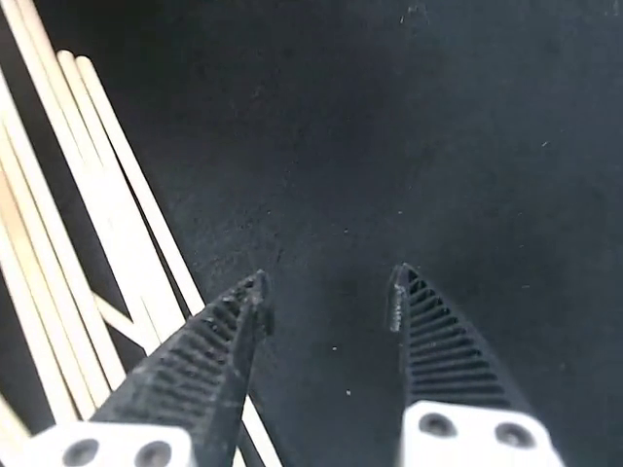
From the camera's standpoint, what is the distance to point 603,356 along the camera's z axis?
20.5cm

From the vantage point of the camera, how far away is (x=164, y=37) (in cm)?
19.1

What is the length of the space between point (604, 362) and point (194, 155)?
208 mm

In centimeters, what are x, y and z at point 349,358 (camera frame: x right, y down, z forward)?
(1.8, 5.5, 18.4)

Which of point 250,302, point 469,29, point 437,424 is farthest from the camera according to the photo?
point 469,29

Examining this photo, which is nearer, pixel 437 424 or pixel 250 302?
pixel 437 424

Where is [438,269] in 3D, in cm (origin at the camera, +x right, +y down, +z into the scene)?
(5.9, 1.9, 19.7)

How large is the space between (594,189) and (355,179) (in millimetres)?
122

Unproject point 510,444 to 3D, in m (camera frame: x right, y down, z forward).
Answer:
(0.035, 0.037, 0.076)

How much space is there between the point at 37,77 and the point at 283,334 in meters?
0.142

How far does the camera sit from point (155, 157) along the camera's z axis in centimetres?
18.2

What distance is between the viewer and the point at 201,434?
0.079m

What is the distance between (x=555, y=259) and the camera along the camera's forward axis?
208mm

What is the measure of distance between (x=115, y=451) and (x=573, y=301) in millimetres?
206

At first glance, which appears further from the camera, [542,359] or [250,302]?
[542,359]

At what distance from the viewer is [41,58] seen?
0.582 feet

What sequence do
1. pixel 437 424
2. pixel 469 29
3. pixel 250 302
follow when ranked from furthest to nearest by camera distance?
pixel 469 29, pixel 250 302, pixel 437 424

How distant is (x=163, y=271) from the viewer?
6.85 inches

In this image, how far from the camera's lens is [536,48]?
0.736 feet

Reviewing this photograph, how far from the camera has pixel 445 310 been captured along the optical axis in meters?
0.111

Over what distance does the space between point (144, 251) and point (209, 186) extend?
0.121 feet

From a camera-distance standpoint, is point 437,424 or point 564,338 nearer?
point 437,424

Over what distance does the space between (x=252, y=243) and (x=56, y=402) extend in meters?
0.091
